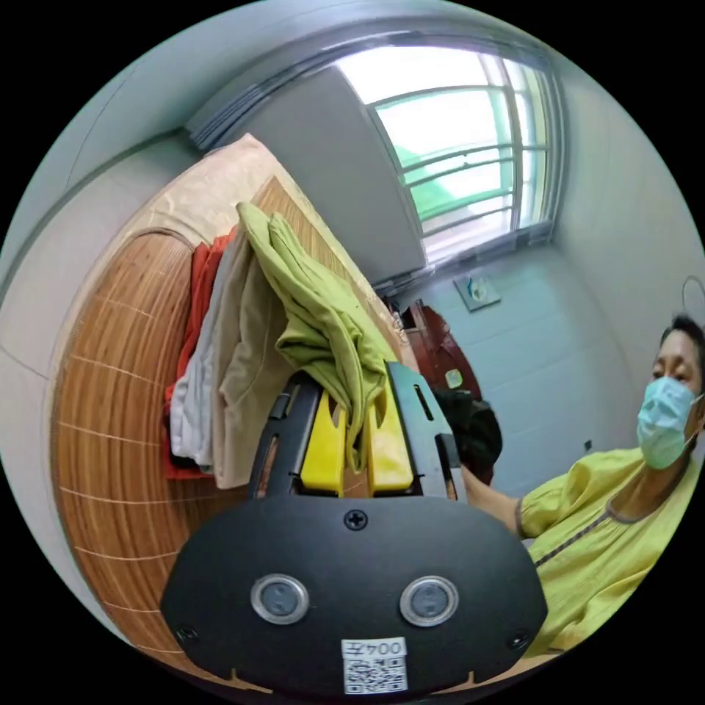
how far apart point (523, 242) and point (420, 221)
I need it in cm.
The distance is about 183 centimetres.
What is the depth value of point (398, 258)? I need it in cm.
Maybe 238 centimetres.
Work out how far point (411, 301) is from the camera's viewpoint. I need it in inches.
It's about 113 inches away.
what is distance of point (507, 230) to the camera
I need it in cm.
It's 213 centimetres away.
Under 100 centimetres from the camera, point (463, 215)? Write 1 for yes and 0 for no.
0
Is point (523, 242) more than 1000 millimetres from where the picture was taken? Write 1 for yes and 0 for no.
1
